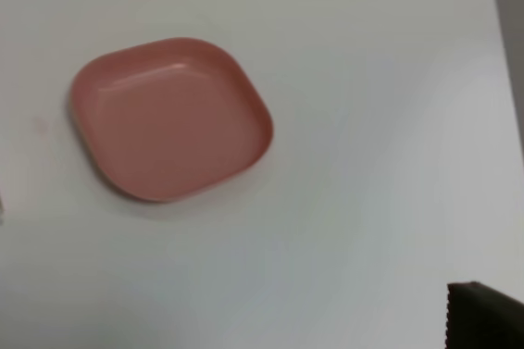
The breadth of the pink tray is about 0.141 meters.
